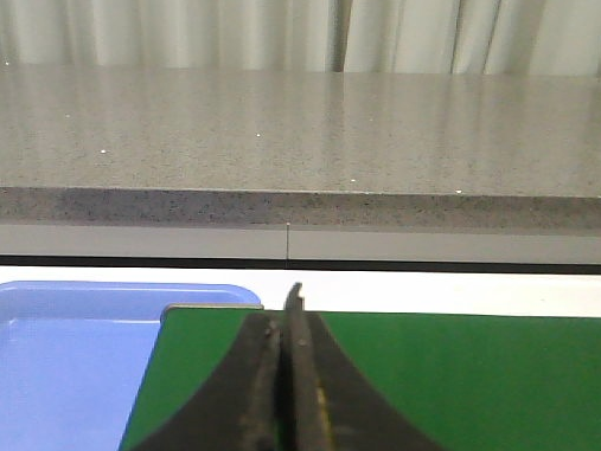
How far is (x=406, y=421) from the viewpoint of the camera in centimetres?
7.8

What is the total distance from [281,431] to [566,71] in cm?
124.6

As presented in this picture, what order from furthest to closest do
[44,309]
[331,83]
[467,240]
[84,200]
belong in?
[331,83], [467,240], [84,200], [44,309]

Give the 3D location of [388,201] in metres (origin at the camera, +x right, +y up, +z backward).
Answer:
(0.091, 0.025, -0.608)

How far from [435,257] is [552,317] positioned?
0.668 feet

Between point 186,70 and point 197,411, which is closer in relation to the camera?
point 197,411

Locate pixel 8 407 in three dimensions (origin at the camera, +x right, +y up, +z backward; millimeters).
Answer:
(-223, -139, -443)

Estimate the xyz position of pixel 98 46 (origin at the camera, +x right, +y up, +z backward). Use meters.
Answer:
(-0.383, 0.340, -1.095)

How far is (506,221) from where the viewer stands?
0.621 meters

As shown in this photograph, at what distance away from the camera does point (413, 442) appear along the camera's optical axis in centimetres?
7.3

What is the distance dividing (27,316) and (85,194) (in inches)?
5.26

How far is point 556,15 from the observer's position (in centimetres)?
113.7

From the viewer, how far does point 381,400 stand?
84 mm

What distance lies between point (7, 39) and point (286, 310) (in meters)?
1.169

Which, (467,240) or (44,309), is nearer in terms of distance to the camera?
(44,309)

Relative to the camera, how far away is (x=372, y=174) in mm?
648

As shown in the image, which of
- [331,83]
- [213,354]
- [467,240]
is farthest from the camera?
[331,83]

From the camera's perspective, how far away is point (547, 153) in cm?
72.3

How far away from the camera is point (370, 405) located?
0.269 feet

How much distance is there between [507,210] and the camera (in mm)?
614

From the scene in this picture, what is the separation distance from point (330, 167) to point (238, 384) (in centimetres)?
58.5

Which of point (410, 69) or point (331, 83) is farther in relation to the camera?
point (410, 69)

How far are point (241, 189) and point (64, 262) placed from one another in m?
0.220
